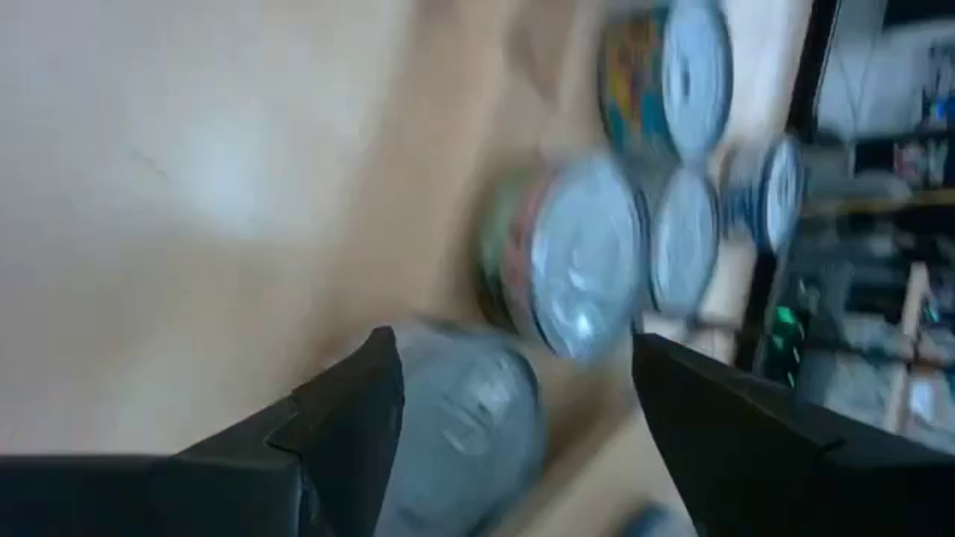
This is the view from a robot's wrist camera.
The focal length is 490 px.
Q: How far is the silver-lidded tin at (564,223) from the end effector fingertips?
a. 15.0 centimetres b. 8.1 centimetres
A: b. 8.1 centimetres
